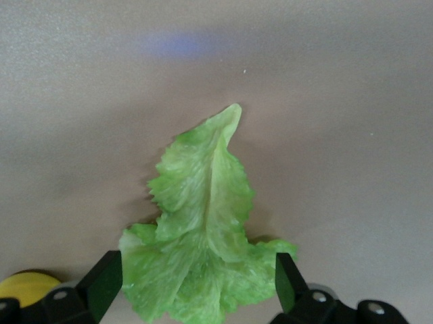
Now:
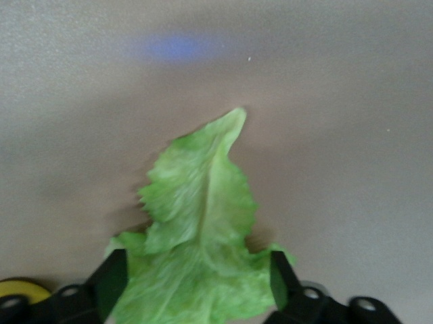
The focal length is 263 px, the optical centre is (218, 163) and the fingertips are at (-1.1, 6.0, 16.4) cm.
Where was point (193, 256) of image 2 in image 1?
[200, 244]
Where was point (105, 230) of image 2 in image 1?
[118, 222]
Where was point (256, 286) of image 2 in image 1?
[263, 271]
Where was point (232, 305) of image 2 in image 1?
[241, 289]
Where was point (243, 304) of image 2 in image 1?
[251, 287]
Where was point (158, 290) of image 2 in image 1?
[170, 275]
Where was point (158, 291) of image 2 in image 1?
[170, 277]
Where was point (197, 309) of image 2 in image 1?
[208, 294]
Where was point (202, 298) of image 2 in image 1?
[212, 282]
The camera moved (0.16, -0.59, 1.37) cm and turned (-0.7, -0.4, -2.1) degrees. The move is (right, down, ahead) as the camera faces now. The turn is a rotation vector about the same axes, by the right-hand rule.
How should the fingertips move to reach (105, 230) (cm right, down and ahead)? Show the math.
In image 1: (118, 222)
Lens distortion: small
Without the rotation = (118, 222) rotated by (0.7, 0.4, 2.1) degrees = (118, 215)
Shift in y = 215 - 230 = -15 px
Pixels from centre = 215 - 163 = 52 px
Depth = (focal length · move down - pixels from centre · move ahead) / shift = (263 · (-0.59) - 52 · 1.37) / (-15) = (-155.17 - 71.24) / (-15) = -226.41 / (-15) = 15.1 cm
Right of the camera = (x - centre x) · depth / focal length = (105 - 218) · 15.1 / 263 = -6.5 cm
Down from the camera = (y - centre y) · depth / focal length = (230 - 163) · 15.1 / 263 = 3.8 cm
Offset = (right, down, depth) - fingertips = (-6.5, 3.8, 15.1) - (-1.1, 6.0, 16.4) = (-5.4, -2.2, -1.3) cm
Between the fingers? no
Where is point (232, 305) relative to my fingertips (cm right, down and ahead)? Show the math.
In image 1: (241, 289)
Lens distortion: small
Without the rotation = (241, 289) rotated by (0.7, 0.4, 2.1) degrees = (238, 286)
Shift in y = 286 - 305 = -19 px
Pixels from centre = 286 - 163 = 123 px
Depth = (focal length · move down - pixels from centre · move ahead) / shift = (263 · (-0.59) - 123 · 1.37) / (-19) = (-155.17 - 168.51) / (-19) = -323.68 / (-19) = 17.0 cm
Right of the camera ≈ 0.9 cm
Down from the camera ≈ 9.3 cm
Offset = (right, down, depth) - fingertips = (0.9, 9.3, 17.0) - (-1.1, 6.0, 16.4) = (2.0, 3.3, 0.6) cm
Between the fingers? no
